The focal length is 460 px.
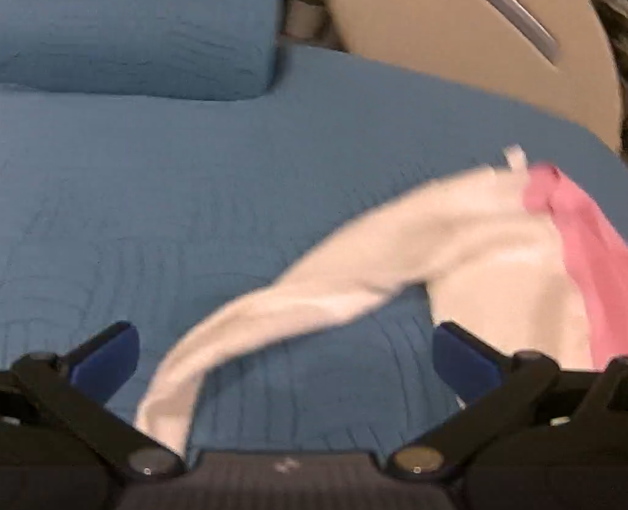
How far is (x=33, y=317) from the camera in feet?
0.986

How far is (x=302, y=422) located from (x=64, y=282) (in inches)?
8.54

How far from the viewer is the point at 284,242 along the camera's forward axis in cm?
42.4

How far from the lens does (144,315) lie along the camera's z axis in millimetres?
330

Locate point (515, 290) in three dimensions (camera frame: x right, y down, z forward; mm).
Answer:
(200, 38, 422)

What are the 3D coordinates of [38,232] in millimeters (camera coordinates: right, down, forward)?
(-250, -17, 362)

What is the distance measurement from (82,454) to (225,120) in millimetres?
552

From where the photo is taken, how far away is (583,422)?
65 mm

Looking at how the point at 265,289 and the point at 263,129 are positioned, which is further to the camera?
the point at 263,129

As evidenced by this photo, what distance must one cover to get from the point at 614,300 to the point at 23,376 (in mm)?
563

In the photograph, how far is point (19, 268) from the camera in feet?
1.079

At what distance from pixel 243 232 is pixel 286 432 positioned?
0.657 feet

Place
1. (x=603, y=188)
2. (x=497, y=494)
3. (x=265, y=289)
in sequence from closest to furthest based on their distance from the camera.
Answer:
(x=497, y=494)
(x=265, y=289)
(x=603, y=188)

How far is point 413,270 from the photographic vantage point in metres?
0.409

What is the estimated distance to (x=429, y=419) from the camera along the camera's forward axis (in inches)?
12.30

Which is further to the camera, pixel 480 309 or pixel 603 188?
pixel 603 188

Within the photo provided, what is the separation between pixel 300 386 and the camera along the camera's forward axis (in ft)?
1.026
